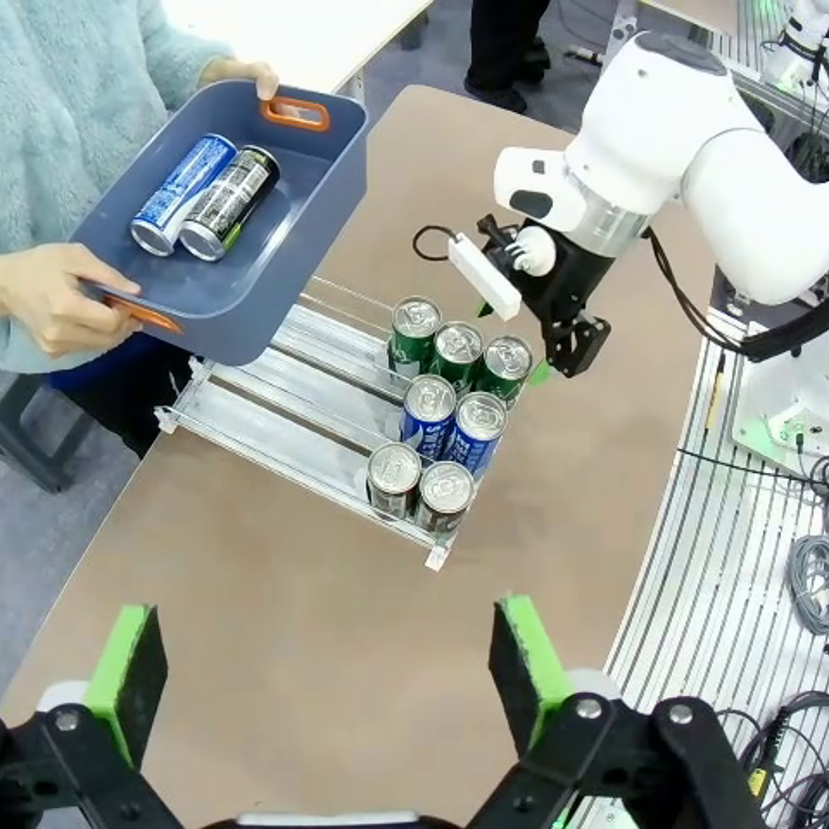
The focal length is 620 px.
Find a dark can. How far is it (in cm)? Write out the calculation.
Pixel: (458, 344)
Endpoints: (435, 349), (477, 364)
Size in the image = √((477 - 435)² + (364 - 349)²) = 45 px
Real size ≈ 4.5 cm
Distance from the camera = focal length × real size / size in the image = 620 × 4.5 / 45 = 62.0 cm
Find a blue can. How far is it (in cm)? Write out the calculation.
Pixel: (482, 413)
Endpoints: (455, 422), (498, 442)
Size in the image = √((498 - 455)² + (442 - 422)²) = 47 px
Real size ≈ 4.5 cm
Distance from the camera = focal length × real size / size in the image = 620 × 4.5 / 47 = 59.4 cm
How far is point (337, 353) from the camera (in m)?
0.78
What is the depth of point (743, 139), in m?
0.33
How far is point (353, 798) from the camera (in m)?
0.57
